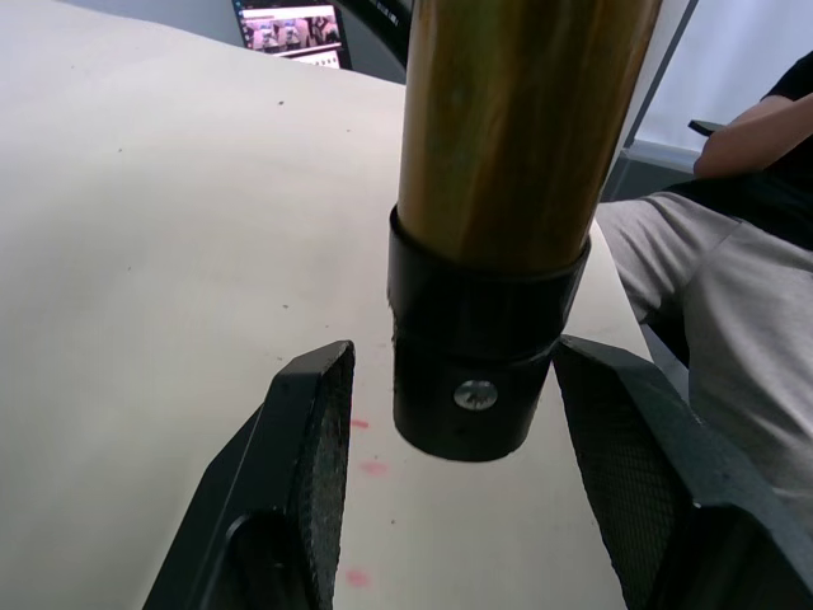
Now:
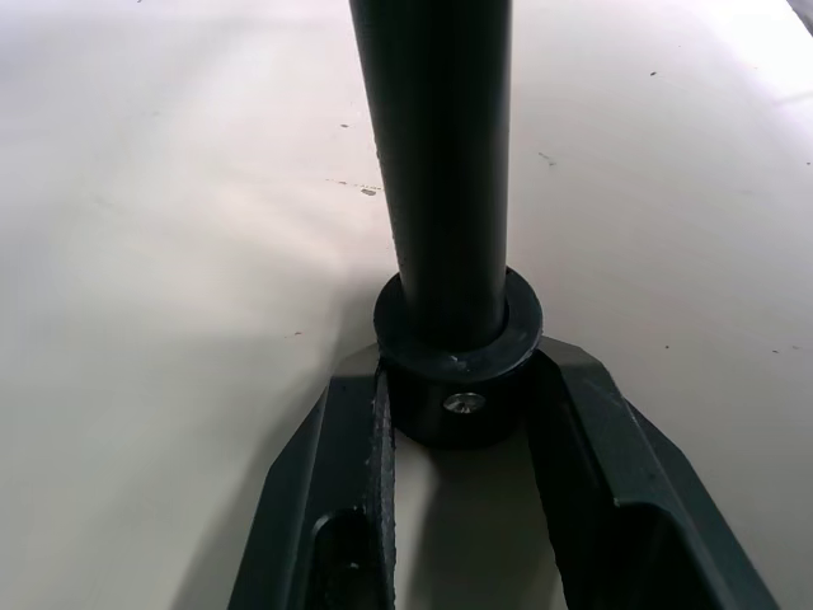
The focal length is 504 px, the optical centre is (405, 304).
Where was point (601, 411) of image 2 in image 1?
on the gripper
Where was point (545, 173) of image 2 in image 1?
hidden
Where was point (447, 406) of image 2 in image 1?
on the gripper
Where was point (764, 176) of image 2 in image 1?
hidden
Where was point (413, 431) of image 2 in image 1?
on the gripper
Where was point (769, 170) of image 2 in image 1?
hidden
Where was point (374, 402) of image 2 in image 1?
on the gripper
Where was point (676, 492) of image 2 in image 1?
on the gripper
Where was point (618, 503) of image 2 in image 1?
on the gripper
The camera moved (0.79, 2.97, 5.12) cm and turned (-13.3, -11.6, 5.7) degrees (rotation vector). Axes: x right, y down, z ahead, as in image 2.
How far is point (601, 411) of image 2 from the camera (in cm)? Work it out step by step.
In image 1: it moves with the camera, so can't triangulate
Depth ≈ 6.7 cm
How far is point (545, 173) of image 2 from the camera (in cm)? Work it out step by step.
In image 1: hidden, so can't triangulate
Depth ≈ 14.9 cm
